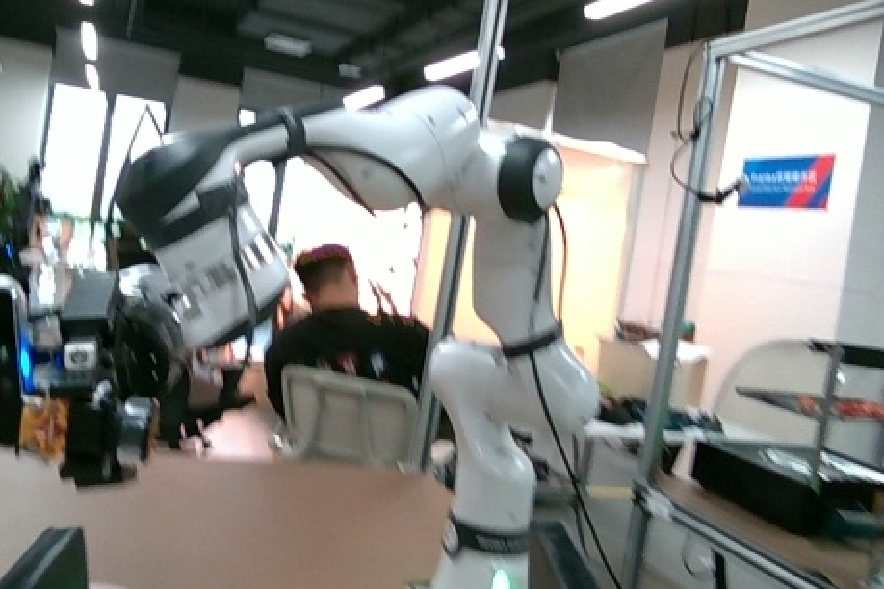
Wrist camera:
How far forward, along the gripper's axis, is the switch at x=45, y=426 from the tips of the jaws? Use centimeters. around 36.0 cm
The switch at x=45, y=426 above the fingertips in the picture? yes
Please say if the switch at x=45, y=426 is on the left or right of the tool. left
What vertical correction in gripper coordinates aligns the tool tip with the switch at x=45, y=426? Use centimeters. 9.3 cm down
